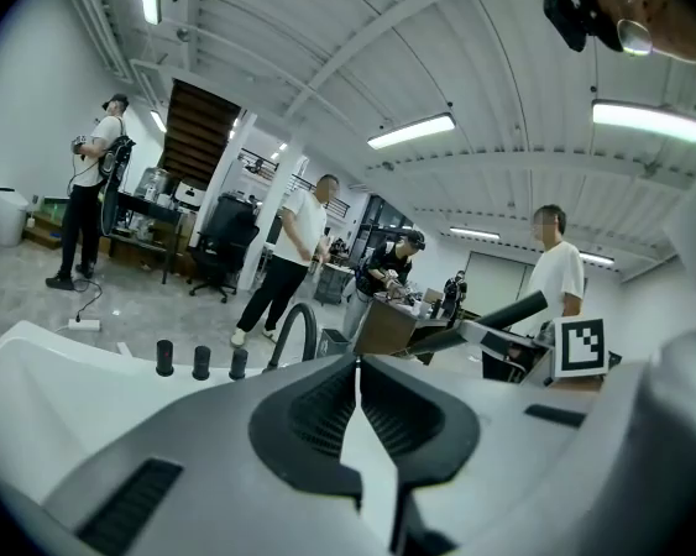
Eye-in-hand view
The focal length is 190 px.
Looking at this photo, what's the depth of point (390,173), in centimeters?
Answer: I'd say 336.2 cm.
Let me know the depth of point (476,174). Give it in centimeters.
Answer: Point (476,174) sits about 229.5 cm away.
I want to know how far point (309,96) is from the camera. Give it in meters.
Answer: 1.896 m, roughly.
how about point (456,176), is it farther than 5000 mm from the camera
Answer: No.
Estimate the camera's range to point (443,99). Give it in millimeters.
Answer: I'd estimate 1321 mm.
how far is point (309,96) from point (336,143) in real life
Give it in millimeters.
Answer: Best guess: 1112 mm.
